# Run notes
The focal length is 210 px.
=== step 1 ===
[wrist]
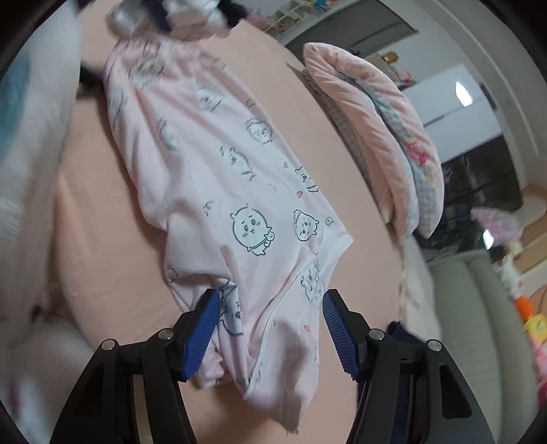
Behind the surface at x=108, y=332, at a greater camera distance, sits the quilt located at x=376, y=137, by 55.7 cm.
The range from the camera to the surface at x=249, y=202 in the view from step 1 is 17.5 cm.
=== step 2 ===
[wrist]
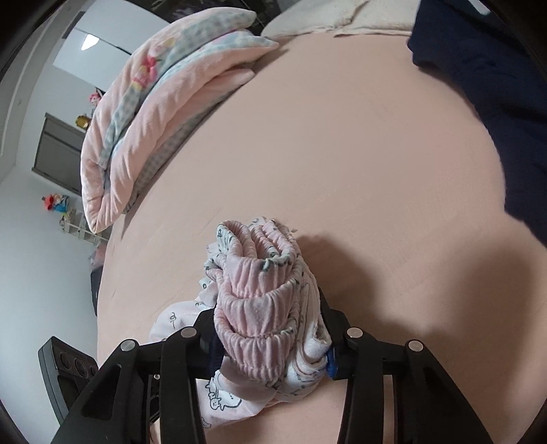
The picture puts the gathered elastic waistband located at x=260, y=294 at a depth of 7.9 cm.
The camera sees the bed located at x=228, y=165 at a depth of 30.2 cm.
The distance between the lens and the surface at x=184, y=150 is 52.2 cm.
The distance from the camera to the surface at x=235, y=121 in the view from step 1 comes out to 21.8 cm.
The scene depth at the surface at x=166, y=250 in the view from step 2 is 34.5 cm.
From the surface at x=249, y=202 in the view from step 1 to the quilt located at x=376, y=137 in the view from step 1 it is 69.5 cm.
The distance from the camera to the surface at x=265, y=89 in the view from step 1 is 39.8 cm.
